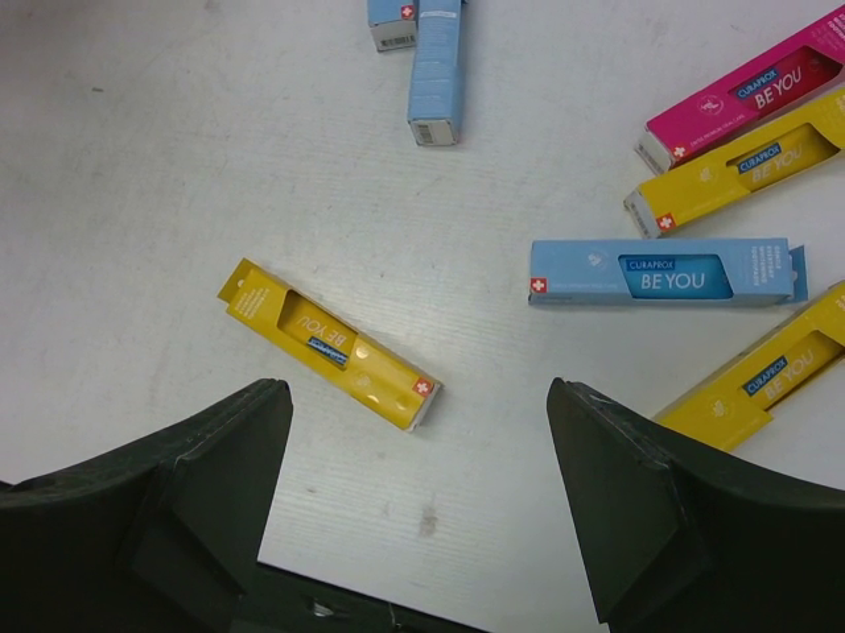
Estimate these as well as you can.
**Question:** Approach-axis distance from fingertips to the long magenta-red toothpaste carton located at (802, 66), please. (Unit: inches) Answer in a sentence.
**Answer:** The remaining forward travel before the fingers are even with the long magenta-red toothpaste carton located at (802, 66) is 10.4 in.

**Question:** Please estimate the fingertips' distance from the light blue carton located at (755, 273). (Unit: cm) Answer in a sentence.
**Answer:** Measured at the fingertips, my distance to the light blue carton located at (755, 273) is 27.2 cm.

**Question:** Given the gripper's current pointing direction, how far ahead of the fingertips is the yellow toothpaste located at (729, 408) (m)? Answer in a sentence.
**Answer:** Looking down the gripper's axis, the fingertips are behind the yellow toothpaste located at (729, 408) by 0.072 m.

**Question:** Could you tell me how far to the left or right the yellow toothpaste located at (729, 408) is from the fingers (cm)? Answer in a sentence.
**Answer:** The lateral move that lines the hand up with the yellow toothpaste located at (729, 408) is 18.5 cm to the right.

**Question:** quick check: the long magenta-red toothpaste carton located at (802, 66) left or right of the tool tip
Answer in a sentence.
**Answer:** To line up with the long magenta-red toothpaste carton located at (802, 66), the gripper must shift right.

